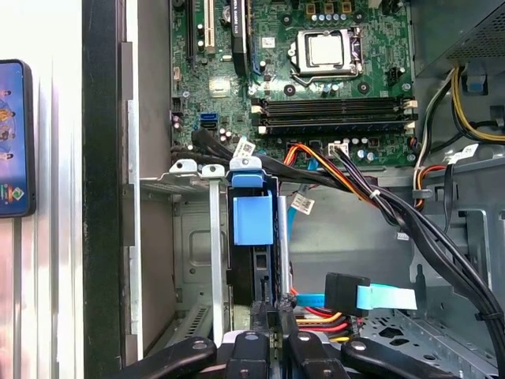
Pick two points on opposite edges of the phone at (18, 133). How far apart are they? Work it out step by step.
Actual size ≈ 16.4 cm
Edge pixels: (18, 60), (18, 216)
Size in the image = 216 - 60 = 156 px
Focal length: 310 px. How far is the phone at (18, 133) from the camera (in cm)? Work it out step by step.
Distance = focal length * actual size / size in the image = 310 * 16.4 / 156 = 32.6 cm
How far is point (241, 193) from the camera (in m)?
0.172
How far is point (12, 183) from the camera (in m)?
0.320
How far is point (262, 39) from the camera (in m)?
0.318
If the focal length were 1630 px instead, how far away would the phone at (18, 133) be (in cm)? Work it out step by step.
Distance = focal length * actual size / size in the image = 1630 * 16.4 / 156 = 171.4 cm
